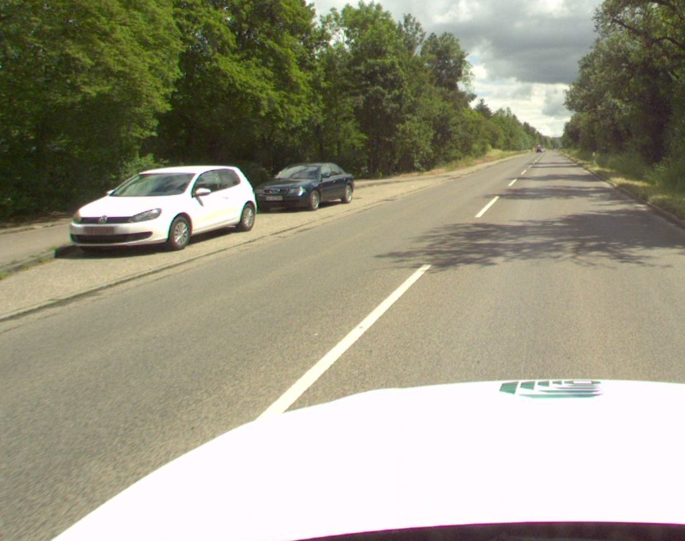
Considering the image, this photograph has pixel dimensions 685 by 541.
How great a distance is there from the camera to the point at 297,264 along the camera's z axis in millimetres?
9866

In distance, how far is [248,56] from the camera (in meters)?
33.8

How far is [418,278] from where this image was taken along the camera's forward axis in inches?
304

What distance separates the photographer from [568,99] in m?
58.0

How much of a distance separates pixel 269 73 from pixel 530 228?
25.9m

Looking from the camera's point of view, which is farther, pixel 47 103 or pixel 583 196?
pixel 47 103

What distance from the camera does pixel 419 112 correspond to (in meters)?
46.3

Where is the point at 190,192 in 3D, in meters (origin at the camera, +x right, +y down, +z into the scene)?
(-2.72, -1.56, 13.37)

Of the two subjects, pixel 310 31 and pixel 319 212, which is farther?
pixel 310 31

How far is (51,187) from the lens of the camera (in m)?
28.1

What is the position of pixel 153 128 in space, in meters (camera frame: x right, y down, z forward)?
(-8.60, -6.87, 33.33)

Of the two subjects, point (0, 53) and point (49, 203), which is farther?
point (49, 203)

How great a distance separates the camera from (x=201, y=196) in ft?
44.5

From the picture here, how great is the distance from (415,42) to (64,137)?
24.8 metres

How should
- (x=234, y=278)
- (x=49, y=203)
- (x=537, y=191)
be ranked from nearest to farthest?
(x=234, y=278) → (x=537, y=191) → (x=49, y=203)

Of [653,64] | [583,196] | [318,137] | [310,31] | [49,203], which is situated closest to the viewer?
[583,196]

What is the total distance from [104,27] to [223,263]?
15.7 m

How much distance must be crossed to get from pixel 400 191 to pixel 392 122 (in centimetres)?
1614

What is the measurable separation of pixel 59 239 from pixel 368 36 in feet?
103

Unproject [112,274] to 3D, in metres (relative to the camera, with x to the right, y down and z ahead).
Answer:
(-3.14, -0.06, 10.79)

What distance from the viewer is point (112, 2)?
21207mm

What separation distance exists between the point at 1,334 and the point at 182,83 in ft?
98.3

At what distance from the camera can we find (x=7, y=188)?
85.6ft
